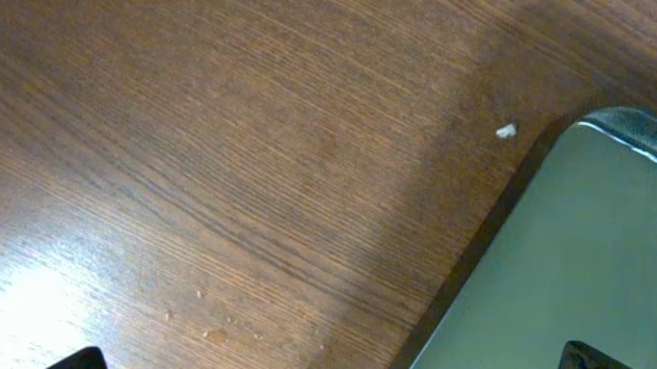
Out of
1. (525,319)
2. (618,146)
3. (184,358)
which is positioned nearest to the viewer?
(618,146)

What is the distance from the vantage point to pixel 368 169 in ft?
0.795

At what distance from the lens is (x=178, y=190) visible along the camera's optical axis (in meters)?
0.255

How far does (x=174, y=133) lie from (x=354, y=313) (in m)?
0.141

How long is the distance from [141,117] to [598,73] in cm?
23.6

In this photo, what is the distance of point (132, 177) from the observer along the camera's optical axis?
0.840 feet

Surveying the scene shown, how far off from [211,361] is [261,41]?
0.187 meters

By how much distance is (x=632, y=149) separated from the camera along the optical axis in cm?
22.5

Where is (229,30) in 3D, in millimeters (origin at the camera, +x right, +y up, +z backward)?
(-50, 78, -237)

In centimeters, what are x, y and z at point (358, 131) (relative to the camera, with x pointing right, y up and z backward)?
(1.6, 2.7, -23.9)

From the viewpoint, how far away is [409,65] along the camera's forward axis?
0.231 meters

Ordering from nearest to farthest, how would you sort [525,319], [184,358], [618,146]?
[618,146]
[525,319]
[184,358]

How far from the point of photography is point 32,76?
0.252 m

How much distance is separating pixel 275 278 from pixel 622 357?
0.653 ft

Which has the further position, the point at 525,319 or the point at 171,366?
the point at 171,366

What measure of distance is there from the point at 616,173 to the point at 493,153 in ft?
0.205

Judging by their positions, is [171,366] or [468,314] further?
[171,366]

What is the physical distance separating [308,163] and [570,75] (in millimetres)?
139

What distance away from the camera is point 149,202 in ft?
0.846

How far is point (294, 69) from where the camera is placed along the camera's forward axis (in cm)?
23.7

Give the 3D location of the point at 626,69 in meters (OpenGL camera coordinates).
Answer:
(0.146, 0.056, -0.221)

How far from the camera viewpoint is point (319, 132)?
0.242 meters

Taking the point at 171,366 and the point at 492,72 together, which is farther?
the point at 171,366
